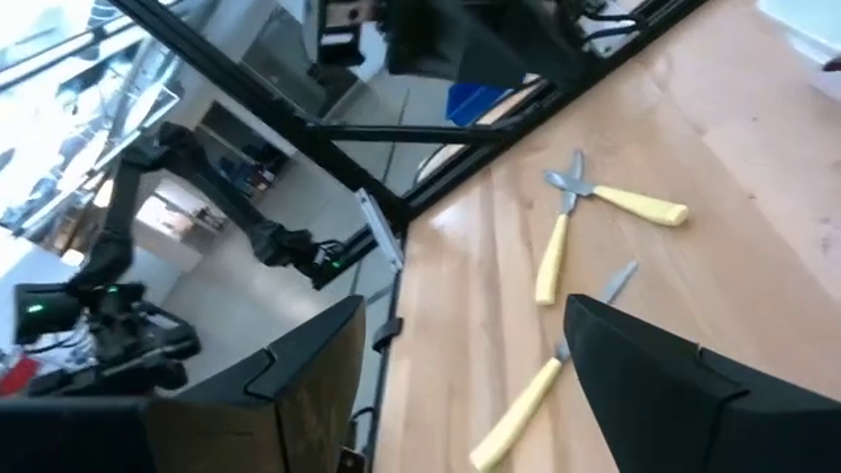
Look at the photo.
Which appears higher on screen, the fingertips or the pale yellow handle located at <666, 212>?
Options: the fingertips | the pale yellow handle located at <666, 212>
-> the pale yellow handle located at <666, 212>
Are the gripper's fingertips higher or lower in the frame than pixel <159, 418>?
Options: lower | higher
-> higher
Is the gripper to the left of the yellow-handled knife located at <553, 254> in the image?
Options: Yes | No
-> Yes
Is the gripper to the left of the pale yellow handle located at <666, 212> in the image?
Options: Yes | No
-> Yes
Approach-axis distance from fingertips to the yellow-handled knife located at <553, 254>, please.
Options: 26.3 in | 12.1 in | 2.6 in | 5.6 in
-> 12.1 in
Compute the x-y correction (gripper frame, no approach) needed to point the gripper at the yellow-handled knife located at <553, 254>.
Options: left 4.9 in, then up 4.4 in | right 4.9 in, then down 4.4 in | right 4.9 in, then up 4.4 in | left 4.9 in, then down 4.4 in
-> right 4.9 in, then down 4.4 in
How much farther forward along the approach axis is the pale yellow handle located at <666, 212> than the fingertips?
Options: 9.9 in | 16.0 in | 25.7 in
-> 9.9 in
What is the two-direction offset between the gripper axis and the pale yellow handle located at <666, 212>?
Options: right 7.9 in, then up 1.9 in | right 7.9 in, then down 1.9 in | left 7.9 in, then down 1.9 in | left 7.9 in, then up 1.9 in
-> right 7.9 in, then down 1.9 in
